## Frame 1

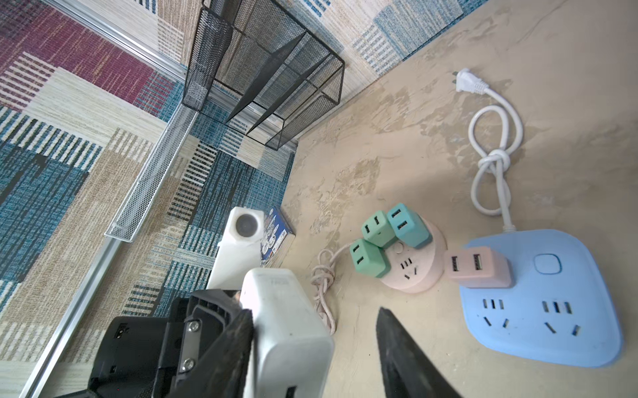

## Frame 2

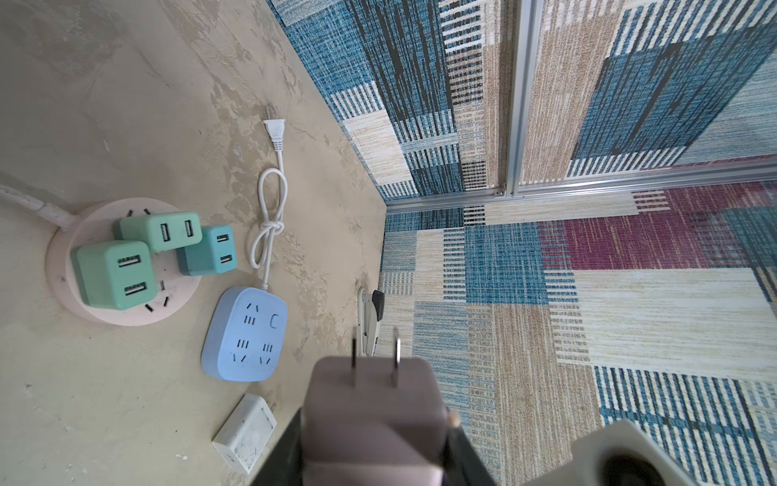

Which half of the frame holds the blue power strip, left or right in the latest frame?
Left
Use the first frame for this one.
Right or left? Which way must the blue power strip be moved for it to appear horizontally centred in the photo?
Left
